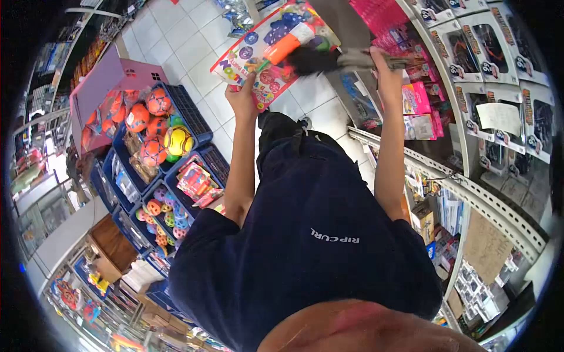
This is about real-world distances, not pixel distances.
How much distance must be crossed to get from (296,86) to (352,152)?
2.168ft

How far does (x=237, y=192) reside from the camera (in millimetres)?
401

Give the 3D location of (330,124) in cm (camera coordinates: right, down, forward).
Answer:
(33.4, -41.2, 134.9)

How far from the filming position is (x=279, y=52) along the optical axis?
334 millimetres

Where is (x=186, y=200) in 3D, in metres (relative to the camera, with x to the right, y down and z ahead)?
(-0.835, 0.192, 1.303)

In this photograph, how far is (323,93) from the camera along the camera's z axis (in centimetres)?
124.9

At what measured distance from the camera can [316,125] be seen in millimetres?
1317

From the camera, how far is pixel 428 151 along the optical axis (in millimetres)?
703

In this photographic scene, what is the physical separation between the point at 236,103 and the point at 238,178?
17.2cm

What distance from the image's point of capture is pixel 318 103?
1257 mm

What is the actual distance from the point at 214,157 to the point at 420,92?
1.31 meters

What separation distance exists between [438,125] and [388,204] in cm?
44.9

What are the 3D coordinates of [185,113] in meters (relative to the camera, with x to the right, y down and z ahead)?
(-0.721, -0.450, 1.069)

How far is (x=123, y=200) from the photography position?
1.27 meters

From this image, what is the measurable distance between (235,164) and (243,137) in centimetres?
6.4

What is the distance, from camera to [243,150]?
400 millimetres

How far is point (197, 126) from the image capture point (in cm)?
116.3
